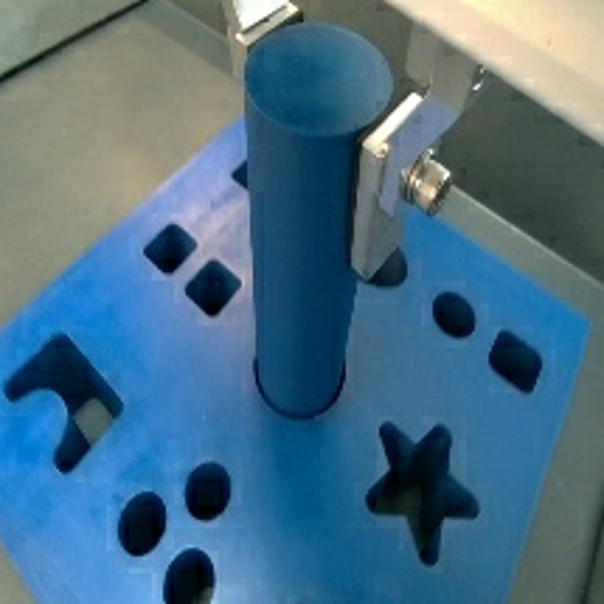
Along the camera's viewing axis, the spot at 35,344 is 0.207 m out.
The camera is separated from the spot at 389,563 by 0.170 m.
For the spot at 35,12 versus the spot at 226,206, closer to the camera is the spot at 226,206.
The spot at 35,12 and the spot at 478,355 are 0.446 m apart.
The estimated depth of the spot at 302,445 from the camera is 0.190 m.
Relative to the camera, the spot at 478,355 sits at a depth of 0.215 m.
